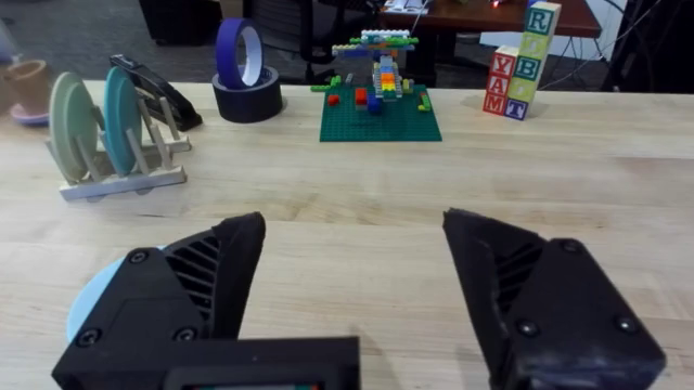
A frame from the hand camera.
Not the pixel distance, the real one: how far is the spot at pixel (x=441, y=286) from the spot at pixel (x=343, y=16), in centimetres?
182.7cm.
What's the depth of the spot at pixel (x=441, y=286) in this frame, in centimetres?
34.2cm.
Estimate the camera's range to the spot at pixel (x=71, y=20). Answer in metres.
3.744m.
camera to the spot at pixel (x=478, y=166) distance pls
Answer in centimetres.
47.5cm.
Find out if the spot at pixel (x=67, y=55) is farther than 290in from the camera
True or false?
False.
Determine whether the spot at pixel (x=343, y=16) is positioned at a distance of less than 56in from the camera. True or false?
False.
